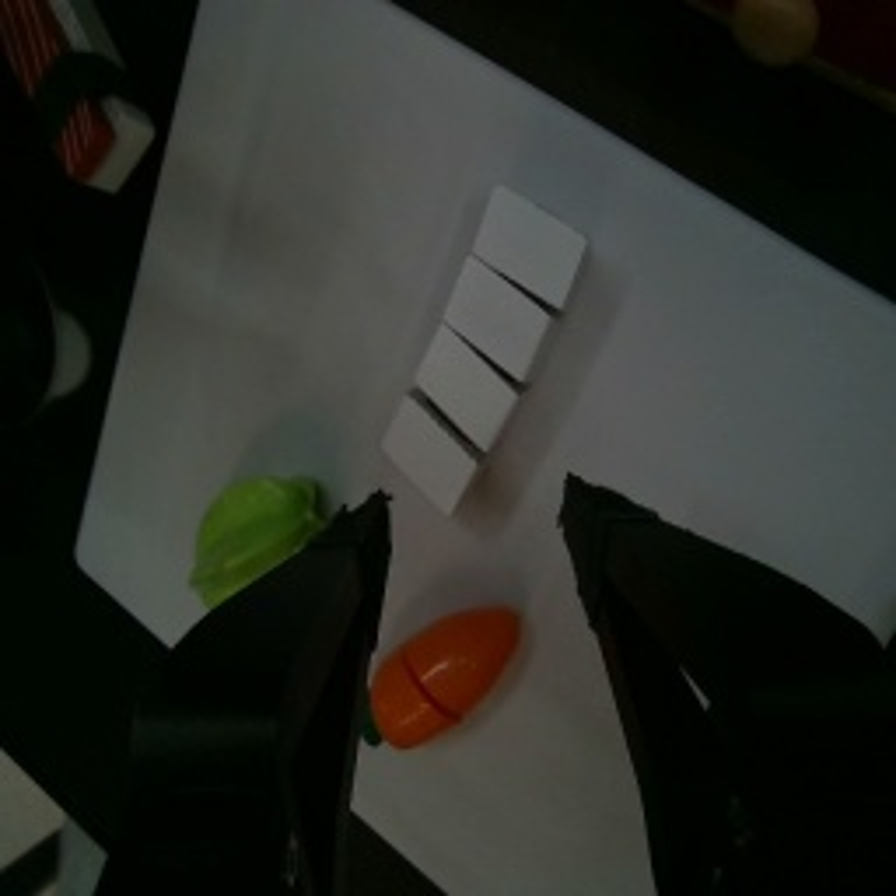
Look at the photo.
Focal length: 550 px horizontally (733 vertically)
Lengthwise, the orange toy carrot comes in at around 7.3cm.
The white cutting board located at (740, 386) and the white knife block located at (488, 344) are 10.1cm apart.
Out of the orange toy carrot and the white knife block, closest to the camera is the white knife block.
